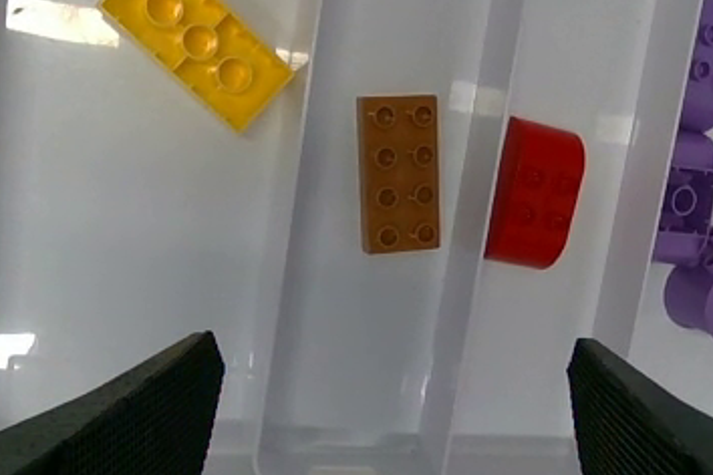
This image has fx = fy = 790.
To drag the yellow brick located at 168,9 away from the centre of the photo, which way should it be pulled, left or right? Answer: Left
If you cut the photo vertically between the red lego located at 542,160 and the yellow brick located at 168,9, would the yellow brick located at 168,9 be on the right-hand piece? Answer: No
